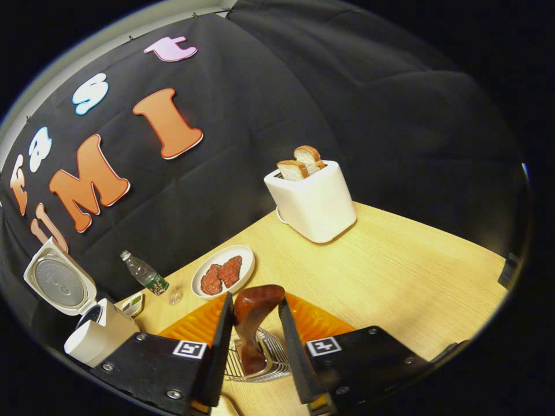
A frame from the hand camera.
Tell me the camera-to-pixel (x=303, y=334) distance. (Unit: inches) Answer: Somewhere near 3.2 inches.
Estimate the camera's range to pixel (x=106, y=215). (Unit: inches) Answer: I'd estimate 17.8 inches.
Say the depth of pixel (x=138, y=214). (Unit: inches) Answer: It's 20.1 inches away.
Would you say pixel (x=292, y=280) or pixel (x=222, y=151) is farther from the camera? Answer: That's pixel (x=222, y=151).
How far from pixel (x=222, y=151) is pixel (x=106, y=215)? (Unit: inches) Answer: Straight line: 19.9 inches.
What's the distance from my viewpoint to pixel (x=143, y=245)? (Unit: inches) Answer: I'd estimate 21.2 inches.
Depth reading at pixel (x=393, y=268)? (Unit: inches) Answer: Approximately 9.6 inches.
